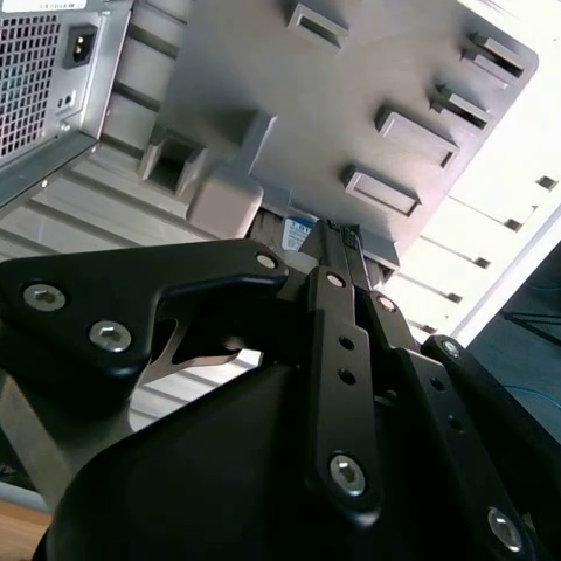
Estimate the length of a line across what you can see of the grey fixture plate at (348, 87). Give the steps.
Real size ≈ 21.7 cm
Edge pixels: (184, 43), (481, 144)
Size in pixels = √((481 - 184)² + (144 - 43)²) = 314 px
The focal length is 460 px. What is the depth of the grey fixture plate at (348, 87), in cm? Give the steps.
Depth = focal length · real size / size in pixels = 460 · 21.7 / 314 = 31.8 cm
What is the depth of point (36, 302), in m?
0.074
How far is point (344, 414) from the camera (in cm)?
7.6
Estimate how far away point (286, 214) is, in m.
0.325
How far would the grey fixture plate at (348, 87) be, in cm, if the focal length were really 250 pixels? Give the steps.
Depth = focal length · real size / size in pixels = 250 · 21.7 / 314 = 17.3 cm
